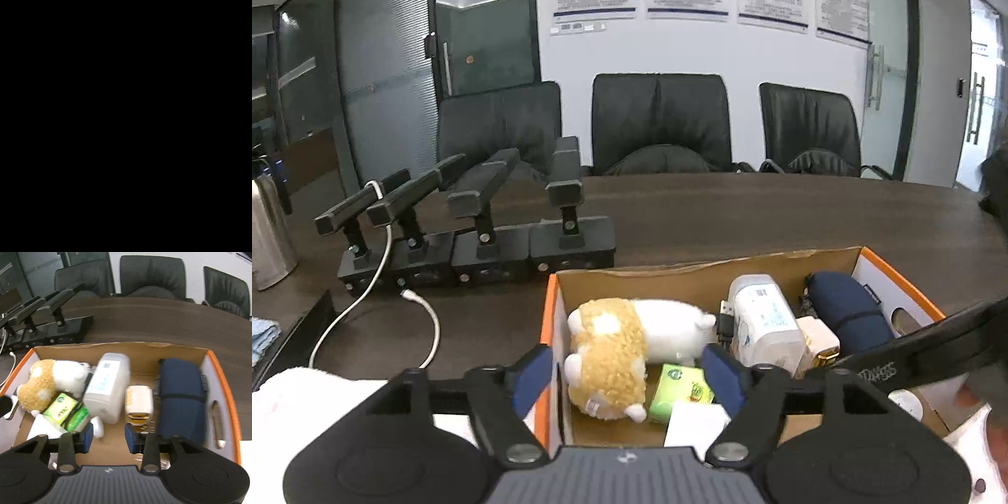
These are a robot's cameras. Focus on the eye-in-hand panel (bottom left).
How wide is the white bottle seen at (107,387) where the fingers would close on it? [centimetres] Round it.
5 centimetres

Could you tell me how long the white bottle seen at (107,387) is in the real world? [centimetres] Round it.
9 centimetres

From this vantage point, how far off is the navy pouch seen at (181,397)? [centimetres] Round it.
17 centimetres

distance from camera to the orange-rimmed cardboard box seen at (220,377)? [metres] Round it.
0.15 metres

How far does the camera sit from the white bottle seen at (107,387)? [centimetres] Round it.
17 centimetres

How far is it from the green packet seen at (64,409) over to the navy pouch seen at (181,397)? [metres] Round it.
0.17 metres

